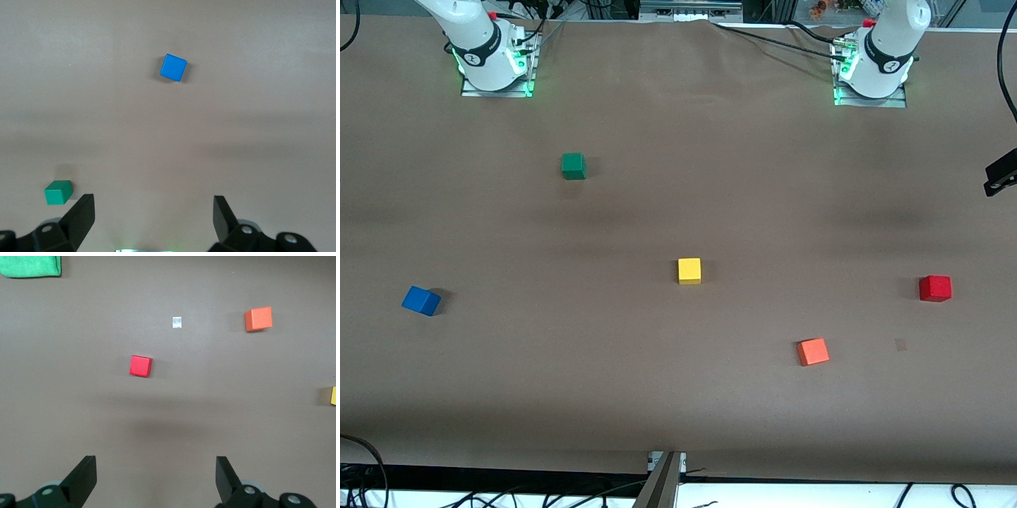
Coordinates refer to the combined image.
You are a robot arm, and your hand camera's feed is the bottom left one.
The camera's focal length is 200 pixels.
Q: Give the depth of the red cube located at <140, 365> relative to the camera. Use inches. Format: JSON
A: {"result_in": 20.7}
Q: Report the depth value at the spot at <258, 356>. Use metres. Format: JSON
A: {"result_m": 0.560}
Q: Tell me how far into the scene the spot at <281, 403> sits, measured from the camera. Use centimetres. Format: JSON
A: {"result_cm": 57.8}
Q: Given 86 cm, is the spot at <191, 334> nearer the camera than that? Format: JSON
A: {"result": true}
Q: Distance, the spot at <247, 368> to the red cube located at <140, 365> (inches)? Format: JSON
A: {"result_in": 11.6}
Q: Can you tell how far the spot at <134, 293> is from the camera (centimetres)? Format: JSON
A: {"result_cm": 54.1}
